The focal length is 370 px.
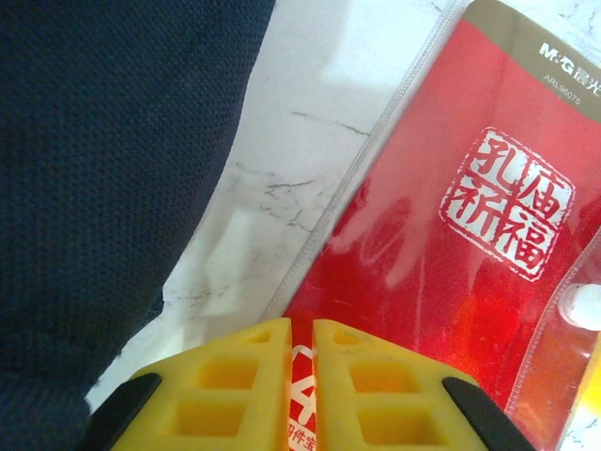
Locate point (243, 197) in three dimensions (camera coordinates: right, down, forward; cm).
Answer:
(-1.4, -0.6, 9.0)

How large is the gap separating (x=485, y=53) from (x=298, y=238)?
92mm

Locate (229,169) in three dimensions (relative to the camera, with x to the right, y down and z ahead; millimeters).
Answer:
(-17, -13, 89)

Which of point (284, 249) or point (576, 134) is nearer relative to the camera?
point (284, 249)

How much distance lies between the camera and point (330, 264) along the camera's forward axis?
0.101 metres

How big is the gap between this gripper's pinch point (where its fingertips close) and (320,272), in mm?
18

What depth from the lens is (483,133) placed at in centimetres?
12.3

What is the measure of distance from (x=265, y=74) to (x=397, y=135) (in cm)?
4.4

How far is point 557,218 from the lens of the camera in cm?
13.6

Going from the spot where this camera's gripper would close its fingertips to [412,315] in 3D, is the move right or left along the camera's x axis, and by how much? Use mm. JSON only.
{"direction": "right", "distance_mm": 35}

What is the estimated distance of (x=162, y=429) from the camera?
0.172 feet

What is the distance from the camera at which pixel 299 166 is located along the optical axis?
97 mm

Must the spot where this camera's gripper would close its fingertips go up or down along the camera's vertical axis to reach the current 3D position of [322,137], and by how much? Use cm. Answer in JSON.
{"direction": "up", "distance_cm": 5.3}

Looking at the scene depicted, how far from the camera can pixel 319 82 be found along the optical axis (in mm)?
100

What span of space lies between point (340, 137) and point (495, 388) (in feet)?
0.343

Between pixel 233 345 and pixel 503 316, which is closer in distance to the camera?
pixel 233 345

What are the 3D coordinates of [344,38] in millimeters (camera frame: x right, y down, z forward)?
(13, -52, 103)

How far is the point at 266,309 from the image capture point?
93 mm

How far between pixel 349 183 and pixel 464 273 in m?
0.054

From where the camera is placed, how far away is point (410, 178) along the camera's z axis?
0.368 feet

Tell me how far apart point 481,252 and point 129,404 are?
0.115 metres

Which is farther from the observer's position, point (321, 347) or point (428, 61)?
point (428, 61)

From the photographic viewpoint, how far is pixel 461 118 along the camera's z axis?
11.9 centimetres

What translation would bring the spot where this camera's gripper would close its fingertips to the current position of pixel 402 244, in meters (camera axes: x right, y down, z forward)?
(0.030, -0.023, 0.016)

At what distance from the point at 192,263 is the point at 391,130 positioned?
0.069 meters
